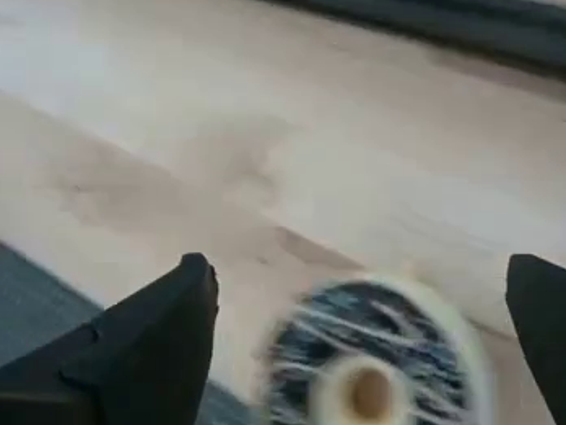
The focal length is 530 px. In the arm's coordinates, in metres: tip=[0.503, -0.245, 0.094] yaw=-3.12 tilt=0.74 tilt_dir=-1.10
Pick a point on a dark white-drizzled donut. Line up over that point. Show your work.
Dark white-drizzled donut: pixel (365, 367)
Where the gripper would land: (429, 300)
Error right in the image ≈ -0.022 m
Error up in the image ≈ -0.022 m
Image right, in the arm's axes = (cos(yaw), sin(yaw)) = (cos(-3.12), sin(-3.12)) = (-1.000, -0.022)
Image up, in the arm's axes = (-sin(yaw), cos(yaw)) = (0.022, -1.000)
Move = error right · image right + error up · image up = -0.022 · (-1.000, -0.022) + (-0.022) · (0.022, -1.000) = (0.022, 0.022) m
Target = tip + move = (0.503, -0.245) + (0.022, 0.022) = (0.525, -0.223) m
Length of the move = √(0.022² + 0.022²) = 0.031 m
Already lined up (within 0.02 m)? 0.031 ≥ 0.02, so no
